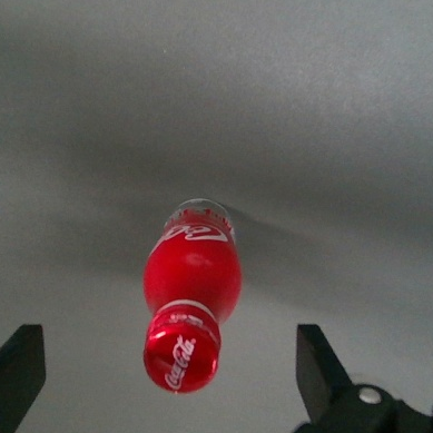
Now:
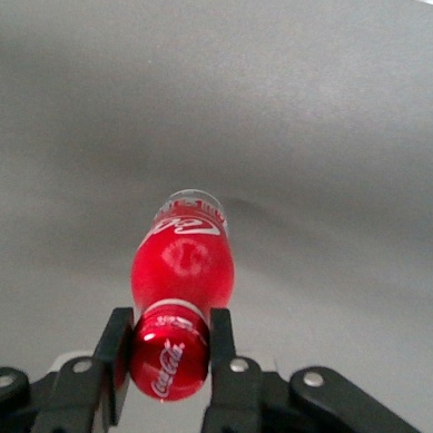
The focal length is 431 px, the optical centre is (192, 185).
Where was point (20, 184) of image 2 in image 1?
[26, 188]
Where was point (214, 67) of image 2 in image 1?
[237, 55]
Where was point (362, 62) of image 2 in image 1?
[407, 46]
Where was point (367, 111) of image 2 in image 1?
[414, 102]
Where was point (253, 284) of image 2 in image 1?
[282, 298]
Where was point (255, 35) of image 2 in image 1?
[283, 17]
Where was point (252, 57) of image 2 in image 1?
[279, 43]
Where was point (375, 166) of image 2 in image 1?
[423, 164]
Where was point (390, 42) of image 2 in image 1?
out of view
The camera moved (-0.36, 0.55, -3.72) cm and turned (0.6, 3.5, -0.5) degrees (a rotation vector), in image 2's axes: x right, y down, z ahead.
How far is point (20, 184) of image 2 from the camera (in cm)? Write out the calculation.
Same point in image 1: (26, 188)
Lens distortion: small
Corrected for the turn = (26, 188) rotated by (-0.6, -3.5, 0.5) degrees = (-5, 191)
Shift in x = -5 − 20 = -25 px
Pixels from centre = -5 − 192 = -197 px
Depth = (focal length × move right − pixels from centre × move ahead) / shift = (431 × (-0.36) − (-197) × (-3.72)) / (-25) = (-155.16 − 732.84) / (-25) = -888 / (-25) = 35.5 cm
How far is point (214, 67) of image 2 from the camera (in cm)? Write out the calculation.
Same point in image 1: (237, 55)
Lens distortion: small
Corrected for the turn = (237, 55) rotated by (-0.6, -3.5, 0.5) degrees = (212, 61)
Shift in y = 61 − 67 = -6 px, too small to triangulate
Depth by eye ≈ 35.2 cm
